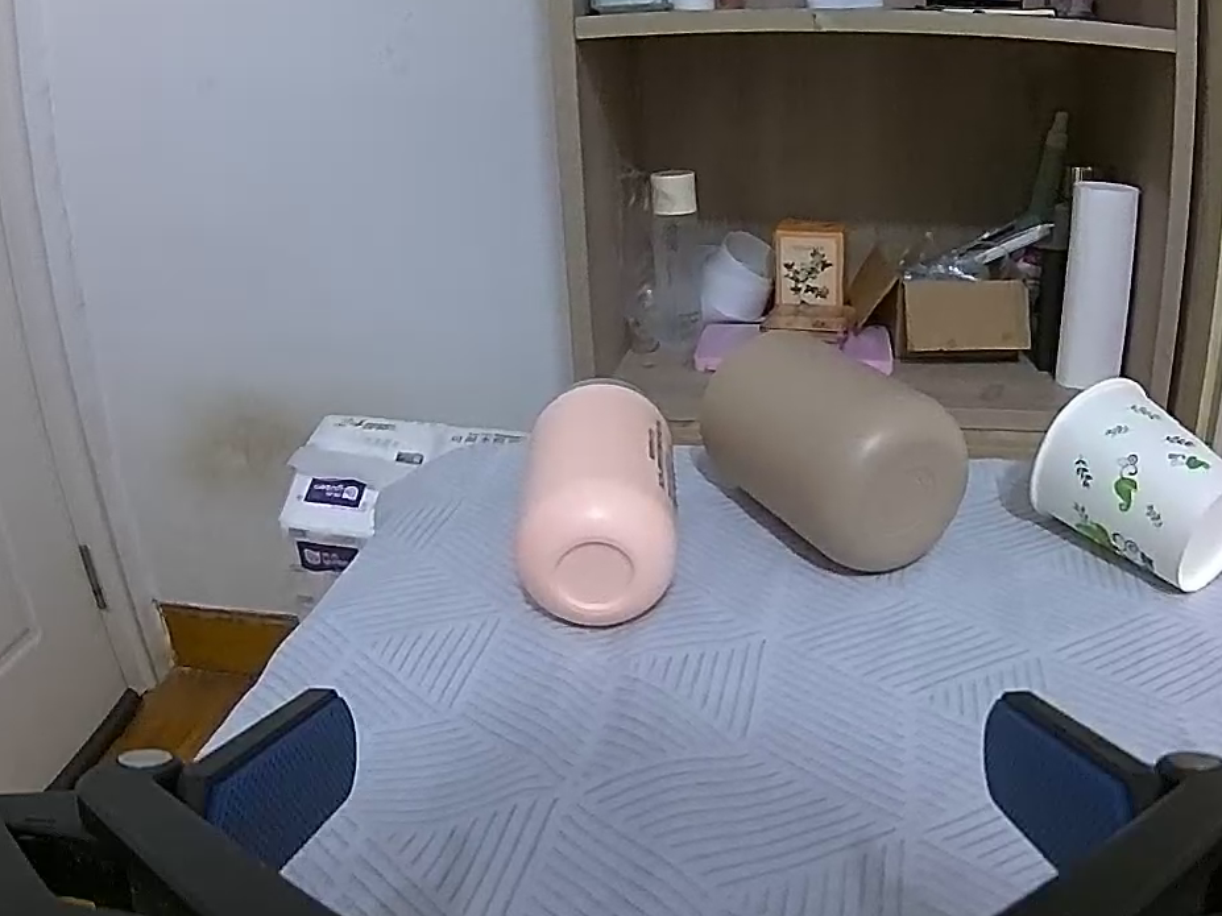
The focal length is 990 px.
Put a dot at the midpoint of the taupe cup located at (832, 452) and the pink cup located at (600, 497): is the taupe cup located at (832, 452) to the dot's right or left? Right
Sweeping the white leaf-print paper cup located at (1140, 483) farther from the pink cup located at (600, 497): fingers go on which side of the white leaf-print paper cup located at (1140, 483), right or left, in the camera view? Left
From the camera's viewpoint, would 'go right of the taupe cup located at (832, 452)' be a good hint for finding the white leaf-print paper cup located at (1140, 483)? Yes
